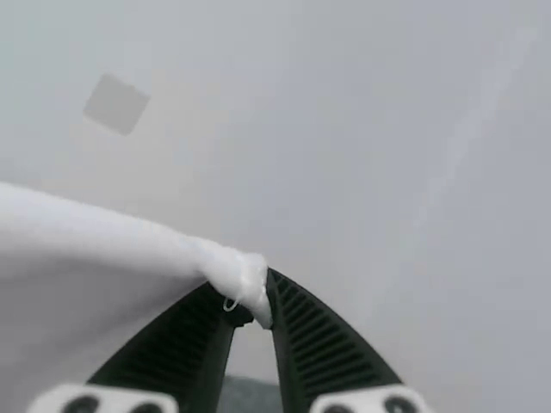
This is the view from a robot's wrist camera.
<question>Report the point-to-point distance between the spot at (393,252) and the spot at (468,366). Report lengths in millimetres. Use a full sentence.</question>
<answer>The 3D distance between the spot at (393,252) and the spot at (468,366) comes to 206 mm.</answer>
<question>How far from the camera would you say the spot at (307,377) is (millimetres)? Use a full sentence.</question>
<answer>In this image, the depth of the spot at (307,377) is roughly 86 mm.</answer>
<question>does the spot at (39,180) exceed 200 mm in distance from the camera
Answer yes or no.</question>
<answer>Yes</answer>
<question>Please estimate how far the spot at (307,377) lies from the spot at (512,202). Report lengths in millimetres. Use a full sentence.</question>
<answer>Measured in 3D, the distance from the spot at (307,377) to the spot at (512,202) is 604 mm.</answer>
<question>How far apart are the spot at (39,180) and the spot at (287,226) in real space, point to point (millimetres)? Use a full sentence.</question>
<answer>The distance from the spot at (39,180) to the spot at (287,226) is 338 mm.</answer>
